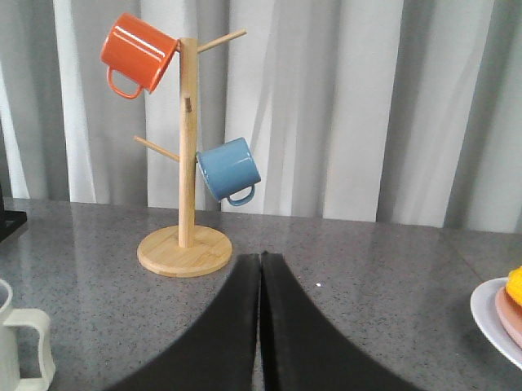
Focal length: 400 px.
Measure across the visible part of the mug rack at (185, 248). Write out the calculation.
True size ~ 29.3 cm
Edges: (178, 276), (193, 38)
Apparent size = sqrt((193 - 178)**2 + (276 - 38)**2) = 238 px
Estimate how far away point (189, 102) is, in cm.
46.7
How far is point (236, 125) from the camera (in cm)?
66.8
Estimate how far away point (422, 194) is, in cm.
70.4
